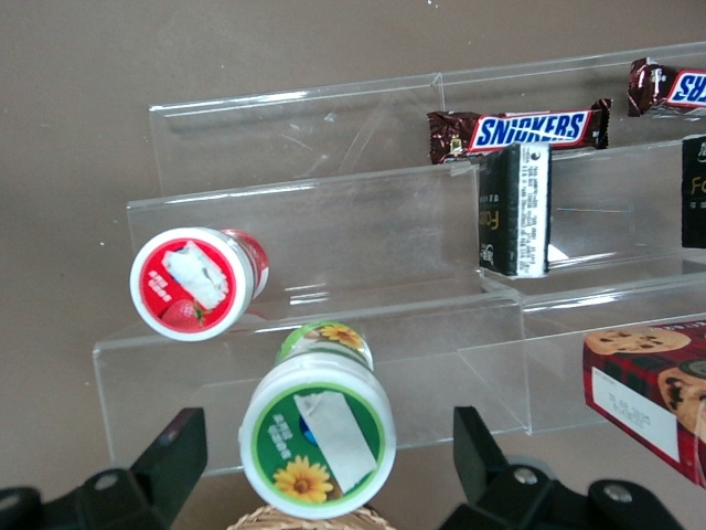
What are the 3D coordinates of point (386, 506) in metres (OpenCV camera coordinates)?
(0.027, 0.225, 0.394)

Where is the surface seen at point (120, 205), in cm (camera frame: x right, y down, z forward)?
(-20.3, -5.1, 36.1)

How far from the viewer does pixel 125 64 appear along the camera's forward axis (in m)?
0.352

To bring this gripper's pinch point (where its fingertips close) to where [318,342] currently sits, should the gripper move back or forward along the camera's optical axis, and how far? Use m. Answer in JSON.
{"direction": "forward", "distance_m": 0.034}

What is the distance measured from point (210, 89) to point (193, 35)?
46 mm

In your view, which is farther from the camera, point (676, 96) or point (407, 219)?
point (676, 96)

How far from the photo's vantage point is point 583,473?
0.401 m

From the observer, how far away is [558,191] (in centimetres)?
35.9

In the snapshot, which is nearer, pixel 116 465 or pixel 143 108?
pixel 116 465

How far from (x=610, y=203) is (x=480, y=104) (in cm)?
14.0

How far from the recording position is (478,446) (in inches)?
4.39

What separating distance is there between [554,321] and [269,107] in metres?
0.277

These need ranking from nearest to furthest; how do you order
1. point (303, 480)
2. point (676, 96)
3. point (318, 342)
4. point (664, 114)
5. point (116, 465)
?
1. point (303, 480)
2. point (318, 342)
3. point (116, 465)
4. point (676, 96)
5. point (664, 114)

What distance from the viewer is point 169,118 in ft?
1.170

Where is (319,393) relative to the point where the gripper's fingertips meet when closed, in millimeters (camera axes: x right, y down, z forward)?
(-3, -10, -10)

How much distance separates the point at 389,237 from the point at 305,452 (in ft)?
0.567

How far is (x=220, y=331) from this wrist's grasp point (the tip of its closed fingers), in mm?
76

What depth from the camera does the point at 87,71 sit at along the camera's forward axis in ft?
1.150

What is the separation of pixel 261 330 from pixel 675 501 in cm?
44.5

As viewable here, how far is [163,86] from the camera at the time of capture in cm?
35.5

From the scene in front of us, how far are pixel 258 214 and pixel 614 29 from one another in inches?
13.73

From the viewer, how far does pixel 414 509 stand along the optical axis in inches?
15.57

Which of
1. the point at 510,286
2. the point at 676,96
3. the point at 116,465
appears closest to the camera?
the point at 116,465

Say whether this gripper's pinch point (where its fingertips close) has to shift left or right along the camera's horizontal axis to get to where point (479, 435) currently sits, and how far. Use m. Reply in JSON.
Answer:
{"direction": "right", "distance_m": 0.043}

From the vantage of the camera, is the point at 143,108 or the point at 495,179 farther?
the point at 143,108

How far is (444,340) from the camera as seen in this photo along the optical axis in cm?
23.4

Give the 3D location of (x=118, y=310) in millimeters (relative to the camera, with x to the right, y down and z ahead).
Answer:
(-209, 39, 368)
